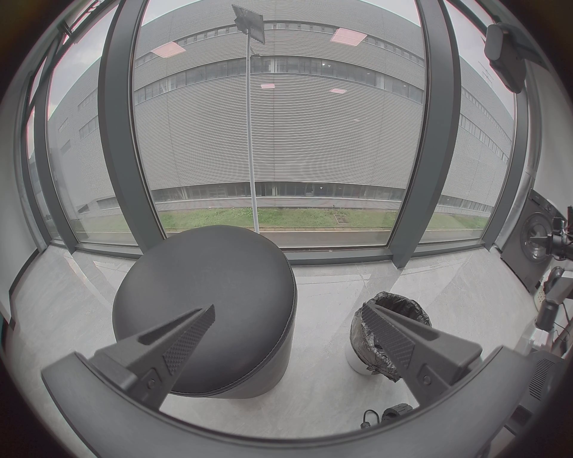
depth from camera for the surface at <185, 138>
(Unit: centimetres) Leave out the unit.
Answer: 51.8
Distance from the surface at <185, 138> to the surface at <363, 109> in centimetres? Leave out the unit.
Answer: 74.3
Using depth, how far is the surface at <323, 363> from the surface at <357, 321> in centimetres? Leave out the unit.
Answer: 22.2
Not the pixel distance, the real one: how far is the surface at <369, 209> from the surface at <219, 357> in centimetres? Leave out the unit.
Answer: 83.7
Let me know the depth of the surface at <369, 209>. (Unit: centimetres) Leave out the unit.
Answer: 75.1
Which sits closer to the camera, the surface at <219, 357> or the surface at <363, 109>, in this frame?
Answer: surface at <219, 357>
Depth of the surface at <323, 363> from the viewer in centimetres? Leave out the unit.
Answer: 42.2
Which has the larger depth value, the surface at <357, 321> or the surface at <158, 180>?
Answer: surface at <158, 180>
